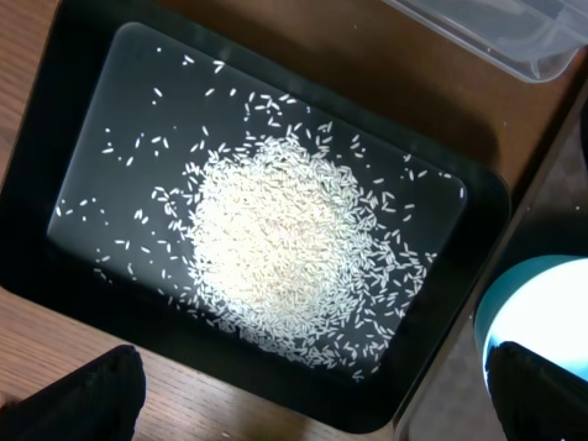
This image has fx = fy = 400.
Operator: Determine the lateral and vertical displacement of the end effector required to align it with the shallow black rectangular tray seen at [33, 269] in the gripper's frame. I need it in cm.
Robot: Left: 18.2 cm, down: 6.9 cm
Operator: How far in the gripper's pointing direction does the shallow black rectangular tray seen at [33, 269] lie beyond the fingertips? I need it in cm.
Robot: 14.9 cm
